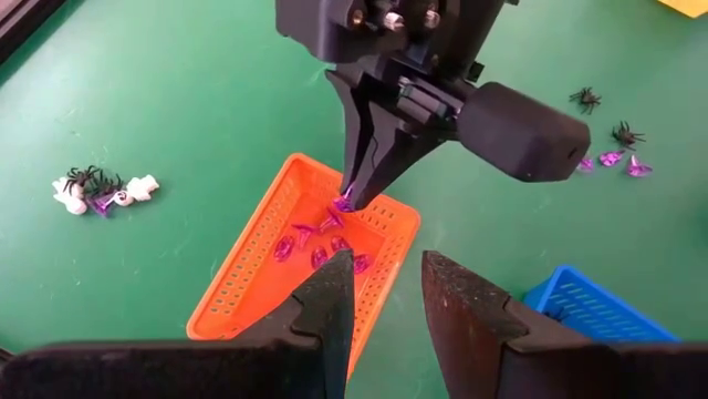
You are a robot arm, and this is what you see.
- In the picture, is moving to the black plastic spider at 589,100 from the centre a move away from or towards the right edge?
= towards
- In the picture, is moving to the black plastic spider at 589,100 from the centre a move towards or away from the right edge?
= towards
